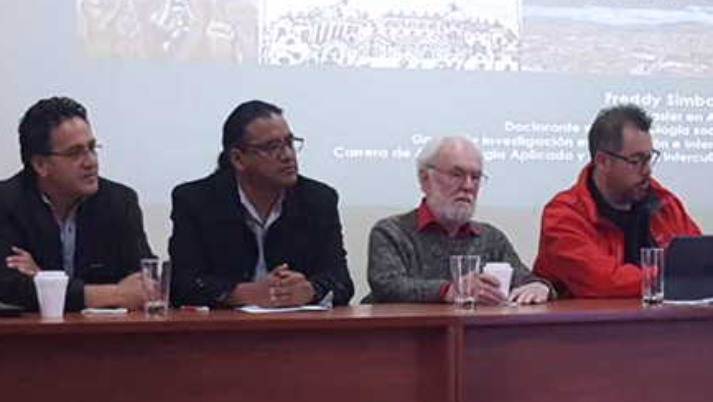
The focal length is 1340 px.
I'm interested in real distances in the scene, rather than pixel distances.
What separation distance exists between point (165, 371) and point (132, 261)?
848 millimetres

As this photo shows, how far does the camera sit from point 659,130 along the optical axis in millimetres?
5054

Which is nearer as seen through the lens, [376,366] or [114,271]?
[376,366]

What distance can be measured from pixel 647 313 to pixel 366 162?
5.68 feet

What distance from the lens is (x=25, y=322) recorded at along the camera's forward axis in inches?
118

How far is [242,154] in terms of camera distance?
3.79 m

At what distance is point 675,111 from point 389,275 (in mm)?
1790

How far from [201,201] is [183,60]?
0.96m

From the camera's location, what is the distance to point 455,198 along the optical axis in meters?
3.86

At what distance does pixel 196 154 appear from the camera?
4.64m

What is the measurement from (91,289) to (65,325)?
494mm

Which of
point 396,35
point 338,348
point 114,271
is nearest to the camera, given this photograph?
point 338,348

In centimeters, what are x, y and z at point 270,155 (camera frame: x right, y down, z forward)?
(-24, -13, 376)

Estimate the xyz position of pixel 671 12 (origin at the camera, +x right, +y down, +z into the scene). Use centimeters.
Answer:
(118, -71, 504)

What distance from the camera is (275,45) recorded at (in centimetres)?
468

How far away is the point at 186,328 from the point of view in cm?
305

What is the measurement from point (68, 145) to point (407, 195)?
1496 mm

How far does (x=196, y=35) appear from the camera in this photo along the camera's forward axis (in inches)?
182

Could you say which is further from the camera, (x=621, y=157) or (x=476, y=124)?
(x=476, y=124)

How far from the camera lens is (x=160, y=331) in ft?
10.0

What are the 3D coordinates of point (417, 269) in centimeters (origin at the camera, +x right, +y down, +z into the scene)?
(18, 20, 388)

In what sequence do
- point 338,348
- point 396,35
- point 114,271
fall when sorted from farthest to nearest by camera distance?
point 396,35
point 114,271
point 338,348
